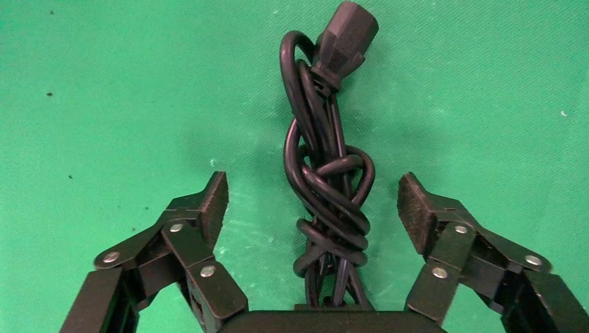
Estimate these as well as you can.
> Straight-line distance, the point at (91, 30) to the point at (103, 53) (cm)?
1.1cm
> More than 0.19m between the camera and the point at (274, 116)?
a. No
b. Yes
a
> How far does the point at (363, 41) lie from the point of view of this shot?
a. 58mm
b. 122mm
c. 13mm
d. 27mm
b
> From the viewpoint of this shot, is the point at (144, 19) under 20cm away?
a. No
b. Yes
b
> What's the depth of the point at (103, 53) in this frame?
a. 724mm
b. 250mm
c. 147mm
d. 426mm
c
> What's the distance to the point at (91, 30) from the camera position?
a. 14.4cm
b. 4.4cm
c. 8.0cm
a
